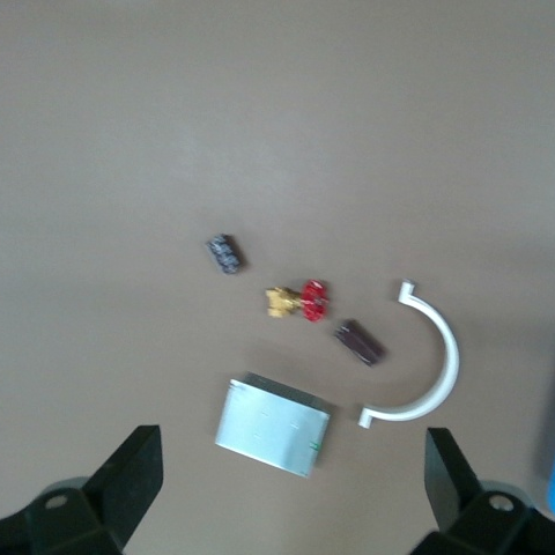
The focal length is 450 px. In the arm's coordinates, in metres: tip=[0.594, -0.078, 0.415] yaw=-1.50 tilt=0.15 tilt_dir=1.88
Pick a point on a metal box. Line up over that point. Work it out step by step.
Metal box: pixel (272, 427)
Spot straight below the gripper: (361, 290)
Offset right in the image ≈ -0.115 m
Offset up in the image ≈ -0.176 m
Image right, in the arm's axes = (cos(yaw), sin(yaw)) = (cos(-1.50), sin(-1.50)) = (0.071, -0.997)
Image up, in the arm's axes = (-sin(yaw), cos(yaw)) = (0.997, 0.071)
Move = offset right × image right + offset up × image up = -0.115 × (0.071, -0.997) + (-0.176) × (0.997, 0.071) = (-0.184, 0.102) m
New position = tip + move = (0.594, -0.078) + (-0.184, 0.102) = (0.410, 0.024) m
Distance to move = √((-0.184)² + 0.102²) = 0.210 m
Lined up already (within 0.02 m)? 0.210 ≥ 0.02, so no
